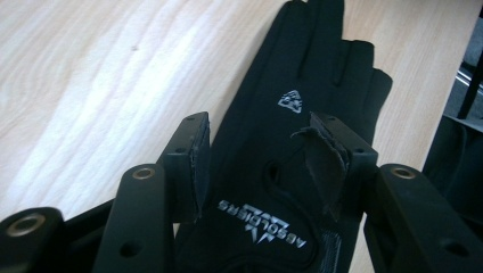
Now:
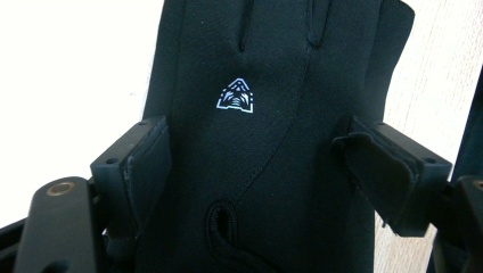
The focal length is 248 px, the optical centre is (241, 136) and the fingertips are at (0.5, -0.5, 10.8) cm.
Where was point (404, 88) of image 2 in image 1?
[387, 127]
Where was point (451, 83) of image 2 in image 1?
[417, 132]
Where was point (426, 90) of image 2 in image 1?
[401, 132]
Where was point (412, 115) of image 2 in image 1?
[391, 145]
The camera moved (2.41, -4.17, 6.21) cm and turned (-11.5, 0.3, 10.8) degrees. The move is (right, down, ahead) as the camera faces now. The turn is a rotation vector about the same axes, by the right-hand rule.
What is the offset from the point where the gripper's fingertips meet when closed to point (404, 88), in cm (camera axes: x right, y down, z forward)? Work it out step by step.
Same point in image 1: (387, 127)
Lens distortion: small
Without the rotation = (387, 127) rotated by (11.5, -0.3, -10.8) degrees = (382, 48)
Shift in y = 48 - 88 = -40 px
Pixels from centre = 48 - 136 = -88 px
Depth = (focal length * move down - pixels from centre * move ahead) / shift = (248 * (-4.17) - (-88) * 6.21) / (-40) = (-1034.16 - (-546.48)) / (-40) = -487.68 / (-40) = 12.2 cm
Right of the camera = (x - centre x) * depth / focal length = (404 - 241) * 12.2 / 248 = 8.0 cm
Down from the camera = (y - centre y) * depth / focal length = (88 - 136) * 12.2 / 248 = -2.4 cm
From the fingertips = (right, down, depth) - fingertips = (8.0, -2.4, 12.2) - (0.5, -0.5, 10.8) = (7.5, -1.9, 1.4) cm
If I closed now, would that point be between the fingertips? no
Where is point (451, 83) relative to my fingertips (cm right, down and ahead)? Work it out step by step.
Same point in image 1: (417, 132)
Lens distortion: small
Without the rotation = (417, 132) rotated by (11.5, -0.3, -10.8) degrees = (413, 47)
Shift in x = 413 - 451 = -38 px
Pixels from centre = 413 - 241 = 172 px
Depth = (focal length * move right - pixels from centre * move ahead) / shift = (248 * 2.41 - 172 * 6.21) / (-38) = (597.68 - 1068.12) / (-38) = -470.44 / (-38) = 12.4 cm
Right of the camera = (x - centre x) * depth / focal length = (451 - 241) * 12.4 / 248 = 10.5 cm
Down from the camera = (y - centre y) * depth / focal length = (83 - 136) * 12.4 / 248 = -2.7 cm
From the fingertips = (right, down, depth) - fingertips = (10.5, -2.7, 12.4) - (0.5, -0.5, 10.8) = (10.0, -2.2, 1.6) cm
If I closed now, would that point be between the fingertips? no
